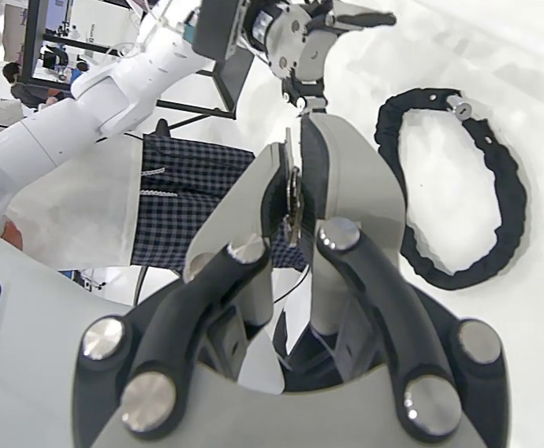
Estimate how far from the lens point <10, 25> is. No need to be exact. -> Roughly 4.90 meters.
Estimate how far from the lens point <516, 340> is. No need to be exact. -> Roughly 0.35 meters.
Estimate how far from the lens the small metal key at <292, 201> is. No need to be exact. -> Roughly 0.12 meters.
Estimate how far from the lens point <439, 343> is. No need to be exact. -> Roughly 0.07 meters.
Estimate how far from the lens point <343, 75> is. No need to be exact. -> Roughly 0.56 meters.
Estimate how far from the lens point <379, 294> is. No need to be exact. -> Roughly 0.08 meters.
